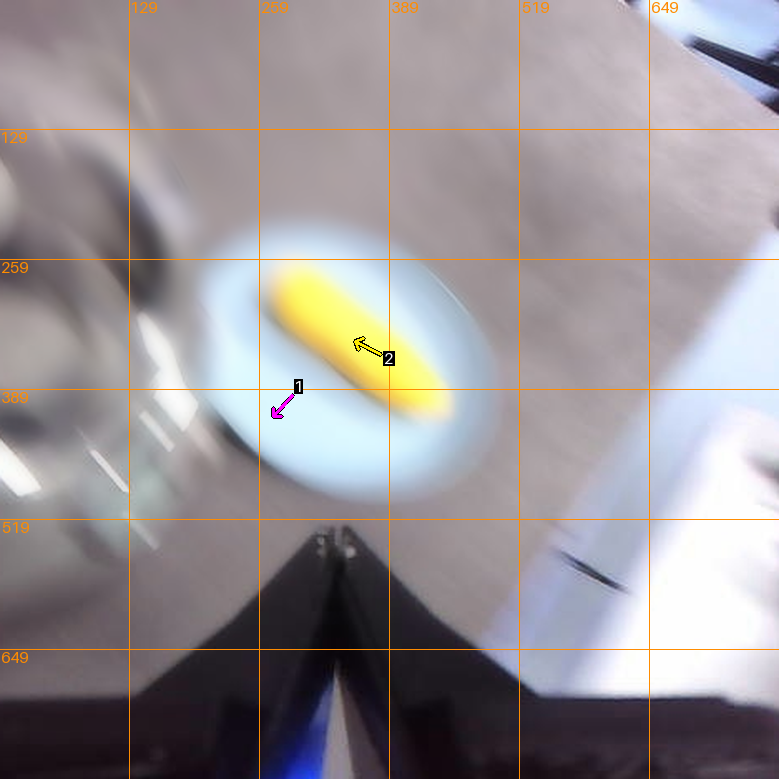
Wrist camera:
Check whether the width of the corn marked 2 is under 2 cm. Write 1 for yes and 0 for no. 0
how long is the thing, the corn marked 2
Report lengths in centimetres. 15.1 cm.
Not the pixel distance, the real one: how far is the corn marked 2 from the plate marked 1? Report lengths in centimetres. 7.3 cm.
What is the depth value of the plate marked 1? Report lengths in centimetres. 47.8 cm.
